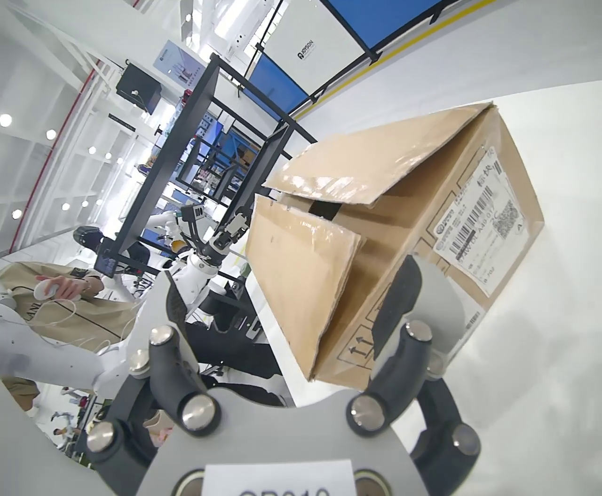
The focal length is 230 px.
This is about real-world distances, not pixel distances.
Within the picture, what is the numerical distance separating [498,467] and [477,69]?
1886 mm

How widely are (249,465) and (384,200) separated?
188mm

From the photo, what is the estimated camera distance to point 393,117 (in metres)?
1.704

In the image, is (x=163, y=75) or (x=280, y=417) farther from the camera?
(x=163, y=75)

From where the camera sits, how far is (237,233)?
53.9 centimetres

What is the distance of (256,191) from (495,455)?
89.3 cm

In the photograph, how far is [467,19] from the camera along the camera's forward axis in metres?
1.456

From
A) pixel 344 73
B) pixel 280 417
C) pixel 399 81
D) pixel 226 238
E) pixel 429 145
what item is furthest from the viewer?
pixel 344 73

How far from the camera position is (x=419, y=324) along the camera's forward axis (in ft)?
0.243

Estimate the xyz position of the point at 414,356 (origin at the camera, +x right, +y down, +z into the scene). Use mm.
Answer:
(36, 33, 68)

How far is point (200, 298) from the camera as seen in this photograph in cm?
56.4

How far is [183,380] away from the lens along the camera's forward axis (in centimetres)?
6.7

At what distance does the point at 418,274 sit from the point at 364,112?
99.20 inches

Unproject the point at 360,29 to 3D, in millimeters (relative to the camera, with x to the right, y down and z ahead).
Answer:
(697, -2324, 2208)

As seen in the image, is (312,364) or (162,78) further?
(162,78)

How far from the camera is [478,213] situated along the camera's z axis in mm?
173

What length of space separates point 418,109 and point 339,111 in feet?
4.417

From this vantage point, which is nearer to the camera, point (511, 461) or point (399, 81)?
point (511, 461)

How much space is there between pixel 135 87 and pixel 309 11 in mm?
2721

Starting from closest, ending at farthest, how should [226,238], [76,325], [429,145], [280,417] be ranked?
1. [280,417]
2. [429,145]
3. [226,238]
4. [76,325]

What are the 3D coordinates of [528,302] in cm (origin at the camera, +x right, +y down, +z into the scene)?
(22.5, 5.0, 20.3)

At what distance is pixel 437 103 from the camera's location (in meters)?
1.386

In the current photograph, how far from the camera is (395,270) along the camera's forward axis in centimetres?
15.8
